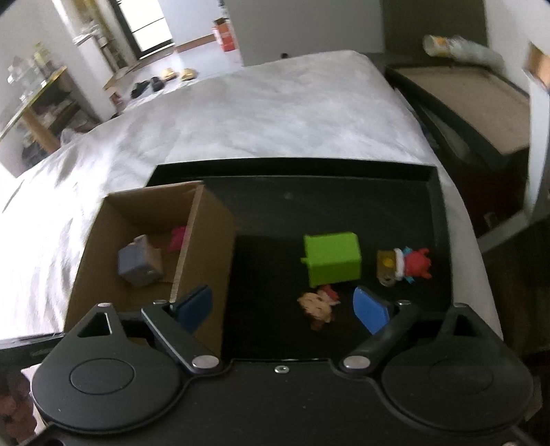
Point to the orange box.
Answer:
(224, 31)

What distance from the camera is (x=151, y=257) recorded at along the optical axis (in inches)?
9.97

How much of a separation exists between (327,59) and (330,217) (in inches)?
15.85

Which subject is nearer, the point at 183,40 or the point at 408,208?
the point at 408,208

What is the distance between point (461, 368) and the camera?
44 mm

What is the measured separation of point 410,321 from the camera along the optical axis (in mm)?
73

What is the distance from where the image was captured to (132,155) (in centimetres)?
45.1

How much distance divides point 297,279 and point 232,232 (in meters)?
0.08

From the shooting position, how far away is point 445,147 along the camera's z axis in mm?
332

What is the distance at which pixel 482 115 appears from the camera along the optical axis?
0.34 metres

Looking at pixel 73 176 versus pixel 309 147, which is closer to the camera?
pixel 309 147

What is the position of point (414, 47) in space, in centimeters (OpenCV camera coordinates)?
(34.2, -44.2, 46.1)

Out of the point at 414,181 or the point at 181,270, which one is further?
the point at 414,181

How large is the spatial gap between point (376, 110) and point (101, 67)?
2.81 m

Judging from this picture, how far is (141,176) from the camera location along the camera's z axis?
407 mm

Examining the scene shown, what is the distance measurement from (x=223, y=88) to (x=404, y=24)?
47.0cm

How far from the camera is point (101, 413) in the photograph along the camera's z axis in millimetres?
33

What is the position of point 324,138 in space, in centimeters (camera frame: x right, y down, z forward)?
(6.8, -11.9, 34.3)
